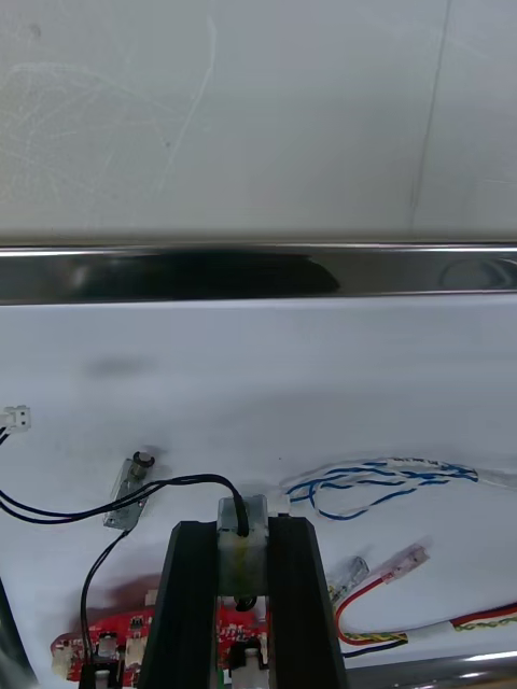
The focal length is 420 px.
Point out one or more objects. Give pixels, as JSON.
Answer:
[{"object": "black cable", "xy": [65, 516]}]

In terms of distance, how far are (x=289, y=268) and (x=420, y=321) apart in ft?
0.15

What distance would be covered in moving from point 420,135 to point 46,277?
102 millimetres

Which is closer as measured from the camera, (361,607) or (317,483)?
(317,483)

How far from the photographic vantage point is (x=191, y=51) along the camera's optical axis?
95 millimetres

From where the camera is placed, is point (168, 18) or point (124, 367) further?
point (124, 367)

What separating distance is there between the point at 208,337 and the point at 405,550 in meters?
0.13

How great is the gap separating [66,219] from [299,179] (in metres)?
0.06

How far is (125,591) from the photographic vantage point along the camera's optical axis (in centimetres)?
16.8

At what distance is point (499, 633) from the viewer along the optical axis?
0.22m

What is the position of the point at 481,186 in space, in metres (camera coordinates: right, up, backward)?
(0.065, 0.041, -0.117)

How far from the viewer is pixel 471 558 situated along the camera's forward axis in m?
0.19

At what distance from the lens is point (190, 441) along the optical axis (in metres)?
0.14

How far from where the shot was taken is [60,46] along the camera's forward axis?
92mm

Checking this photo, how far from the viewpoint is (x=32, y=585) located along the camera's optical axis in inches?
6.29

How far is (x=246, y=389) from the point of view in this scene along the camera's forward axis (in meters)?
0.13

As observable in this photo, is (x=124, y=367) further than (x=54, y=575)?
No

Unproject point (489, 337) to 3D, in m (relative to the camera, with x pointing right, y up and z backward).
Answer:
(0.079, -0.001, -0.137)
